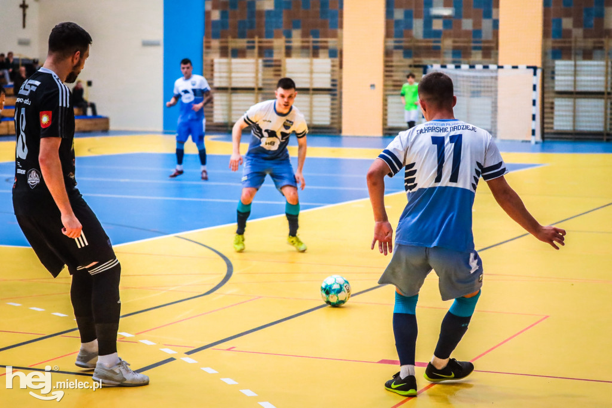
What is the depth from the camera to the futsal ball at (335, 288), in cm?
603.5
